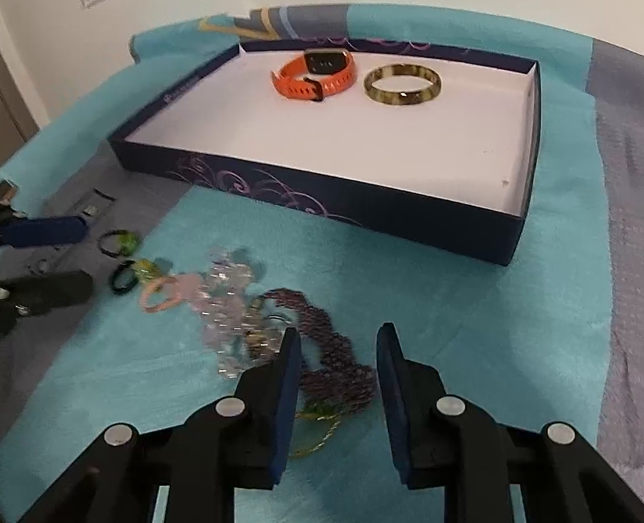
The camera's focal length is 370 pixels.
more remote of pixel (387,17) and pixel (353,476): Pixel (387,17).
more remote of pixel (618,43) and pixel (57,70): Pixel (57,70).
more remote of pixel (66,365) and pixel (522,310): Pixel (66,365).
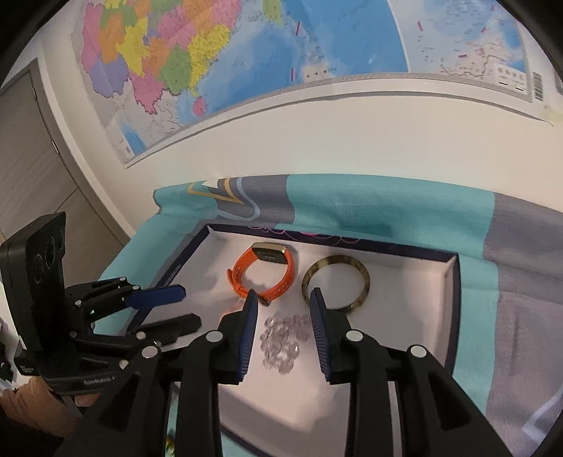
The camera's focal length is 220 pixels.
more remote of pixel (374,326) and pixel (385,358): Pixel (374,326).
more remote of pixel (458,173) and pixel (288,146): Pixel (288,146).
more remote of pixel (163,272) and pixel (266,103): Pixel (163,272).
